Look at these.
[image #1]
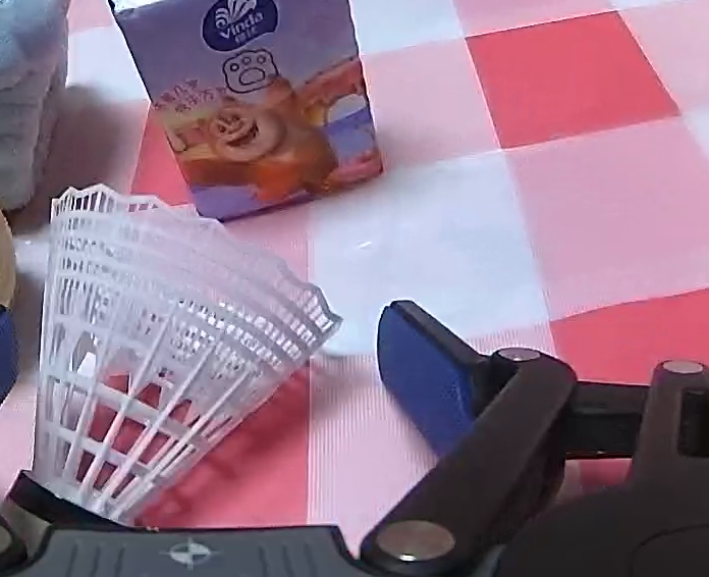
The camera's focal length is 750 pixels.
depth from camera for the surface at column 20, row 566 approximately 0.056 m
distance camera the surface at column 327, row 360 approximately 0.140 m
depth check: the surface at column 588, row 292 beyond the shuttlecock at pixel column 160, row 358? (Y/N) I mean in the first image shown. Y
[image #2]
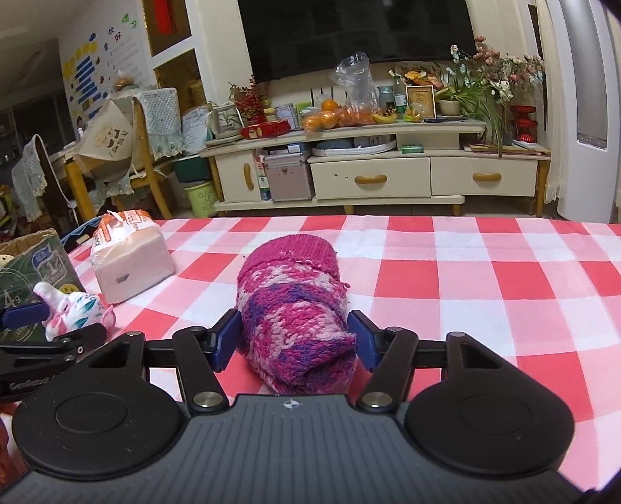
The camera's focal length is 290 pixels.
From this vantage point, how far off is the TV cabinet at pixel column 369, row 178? approximately 1.171 m
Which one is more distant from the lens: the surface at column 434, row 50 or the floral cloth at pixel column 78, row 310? the surface at column 434, row 50
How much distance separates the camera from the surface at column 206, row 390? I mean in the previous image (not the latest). approximately 0.108 m
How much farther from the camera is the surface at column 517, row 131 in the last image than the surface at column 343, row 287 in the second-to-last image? 0.831 m
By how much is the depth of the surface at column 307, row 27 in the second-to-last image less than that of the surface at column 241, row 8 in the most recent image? 1.032 m
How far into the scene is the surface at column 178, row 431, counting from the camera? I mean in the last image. approximately 0.044 m
